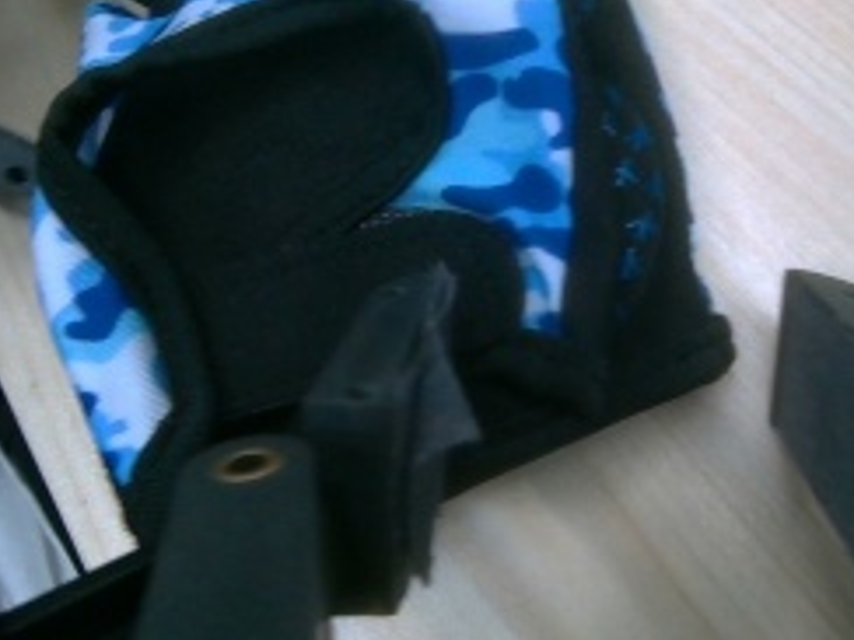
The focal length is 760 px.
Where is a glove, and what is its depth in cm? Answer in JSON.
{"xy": [383, 113], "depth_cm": 9.8}
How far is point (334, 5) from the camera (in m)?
0.10
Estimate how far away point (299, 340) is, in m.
0.09
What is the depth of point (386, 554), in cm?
6.8
